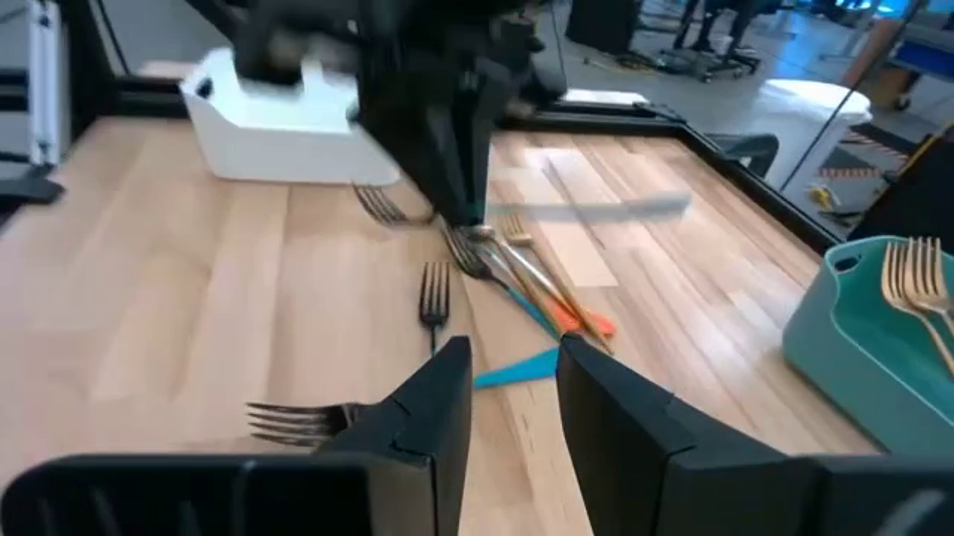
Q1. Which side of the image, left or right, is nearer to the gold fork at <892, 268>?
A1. Right

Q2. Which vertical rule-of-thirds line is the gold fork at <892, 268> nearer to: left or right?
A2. Right

